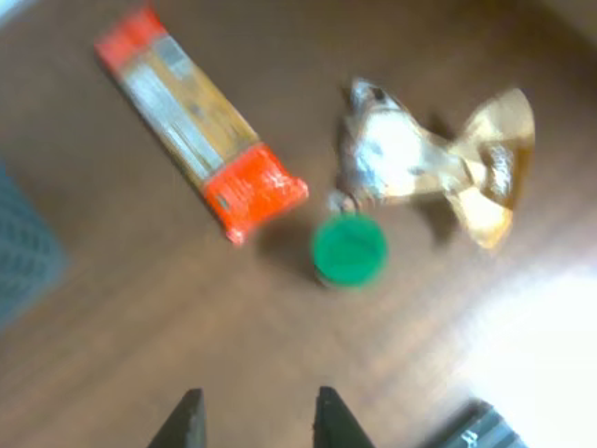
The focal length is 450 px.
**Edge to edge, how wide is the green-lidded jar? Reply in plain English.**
About 6.7 centimeters across.

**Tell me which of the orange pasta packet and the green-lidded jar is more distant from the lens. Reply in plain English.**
I think the orange pasta packet.

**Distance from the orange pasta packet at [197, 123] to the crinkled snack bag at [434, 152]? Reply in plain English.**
Somewhere around 25.4 centimeters.

